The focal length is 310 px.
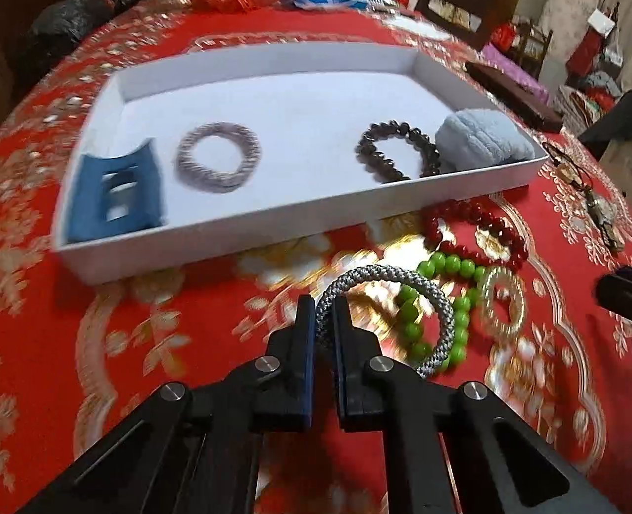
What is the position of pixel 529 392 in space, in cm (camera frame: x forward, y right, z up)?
(12.1, 11.2, -7.5)

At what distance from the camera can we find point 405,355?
0.130m

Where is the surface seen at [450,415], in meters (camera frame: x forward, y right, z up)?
(0.066, 0.034, -0.042)

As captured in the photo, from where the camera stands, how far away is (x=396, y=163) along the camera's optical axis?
0.200 metres

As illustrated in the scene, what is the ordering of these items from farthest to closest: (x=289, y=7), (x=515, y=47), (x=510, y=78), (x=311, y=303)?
(x=515, y=47) > (x=289, y=7) > (x=510, y=78) > (x=311, y=303)

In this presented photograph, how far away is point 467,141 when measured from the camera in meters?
0.172

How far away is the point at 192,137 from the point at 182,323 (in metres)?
0.132

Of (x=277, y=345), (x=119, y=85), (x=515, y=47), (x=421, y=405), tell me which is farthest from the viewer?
(x=515, y=47)

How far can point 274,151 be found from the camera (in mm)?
195

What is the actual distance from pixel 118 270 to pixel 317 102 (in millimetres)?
205

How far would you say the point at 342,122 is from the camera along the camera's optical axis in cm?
22.4

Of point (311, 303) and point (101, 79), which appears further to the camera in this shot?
point (101, 79)

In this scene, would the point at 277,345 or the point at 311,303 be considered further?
the point at 311,303

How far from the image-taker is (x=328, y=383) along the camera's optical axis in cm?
12.1

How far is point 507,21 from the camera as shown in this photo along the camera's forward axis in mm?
2038

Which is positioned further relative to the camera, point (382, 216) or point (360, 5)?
point (360, 5)

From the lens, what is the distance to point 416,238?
169mm

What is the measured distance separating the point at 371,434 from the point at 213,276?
102 millimetres

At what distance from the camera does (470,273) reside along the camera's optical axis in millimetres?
152

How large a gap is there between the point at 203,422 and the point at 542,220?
0.843 feet

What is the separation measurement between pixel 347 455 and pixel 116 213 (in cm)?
17.2

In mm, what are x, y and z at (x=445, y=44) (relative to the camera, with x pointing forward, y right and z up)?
(463, 262, 420)

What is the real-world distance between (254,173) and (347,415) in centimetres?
15.2
